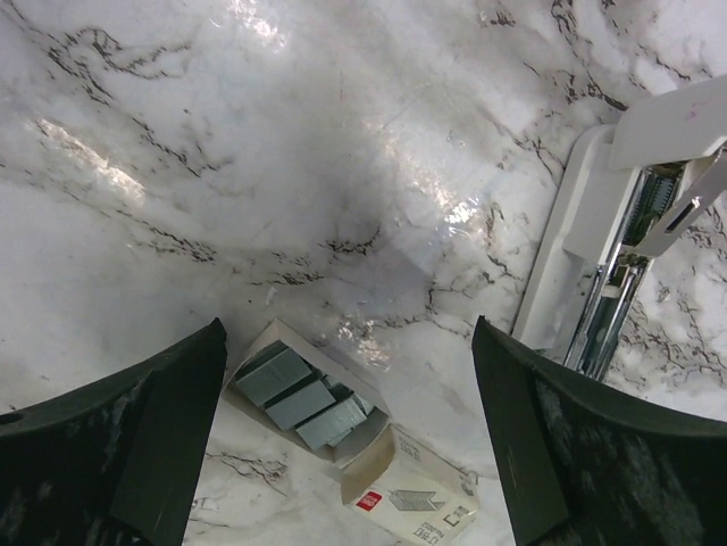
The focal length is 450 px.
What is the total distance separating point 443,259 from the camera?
0.527 ft

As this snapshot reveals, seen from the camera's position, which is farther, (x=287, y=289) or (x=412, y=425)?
(x=412, y=425)

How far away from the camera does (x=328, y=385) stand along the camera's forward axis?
0.158 metres

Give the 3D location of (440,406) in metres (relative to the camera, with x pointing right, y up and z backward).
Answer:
(0.031, -0.054, -0.185)

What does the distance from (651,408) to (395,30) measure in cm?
11.6

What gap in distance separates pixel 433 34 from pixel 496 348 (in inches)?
3.69

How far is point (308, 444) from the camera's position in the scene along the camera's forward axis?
16.8 cm

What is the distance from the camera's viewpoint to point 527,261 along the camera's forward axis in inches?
6.62

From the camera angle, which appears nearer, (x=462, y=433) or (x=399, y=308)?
(x=399, y=308)

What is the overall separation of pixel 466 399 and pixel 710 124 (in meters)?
0.126

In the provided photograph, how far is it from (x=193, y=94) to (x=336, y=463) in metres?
0.143

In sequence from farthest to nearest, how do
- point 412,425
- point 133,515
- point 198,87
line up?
point 412,425
point 198,87
point 133,515

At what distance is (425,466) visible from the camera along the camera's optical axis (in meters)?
0.177

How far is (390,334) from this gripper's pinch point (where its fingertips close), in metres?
0.024

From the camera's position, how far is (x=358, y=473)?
180 mm

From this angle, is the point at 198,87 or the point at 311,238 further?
the point at 311,238

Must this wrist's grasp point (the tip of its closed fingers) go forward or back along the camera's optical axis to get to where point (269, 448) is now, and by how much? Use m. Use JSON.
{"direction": "forward", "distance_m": 0.026}

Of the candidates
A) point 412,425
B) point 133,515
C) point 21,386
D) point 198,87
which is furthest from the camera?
point 412,425

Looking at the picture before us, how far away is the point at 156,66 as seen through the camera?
121mm

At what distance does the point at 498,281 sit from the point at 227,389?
0.348 ft

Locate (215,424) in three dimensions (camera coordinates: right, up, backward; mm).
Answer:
(-57, -56, -166)

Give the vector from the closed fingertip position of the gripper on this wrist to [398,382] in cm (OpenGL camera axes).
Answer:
(1.9, -2.3, -2.7)

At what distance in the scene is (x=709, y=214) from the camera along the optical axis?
0.584 ft

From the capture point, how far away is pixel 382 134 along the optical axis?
140 millimetres

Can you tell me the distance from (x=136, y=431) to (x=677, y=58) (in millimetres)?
196

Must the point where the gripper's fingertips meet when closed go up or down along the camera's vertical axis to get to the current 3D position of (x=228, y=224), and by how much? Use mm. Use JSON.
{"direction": "up", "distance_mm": 36}

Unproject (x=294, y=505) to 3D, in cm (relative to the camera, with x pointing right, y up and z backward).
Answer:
(-3.1, -9.8, -18.8)
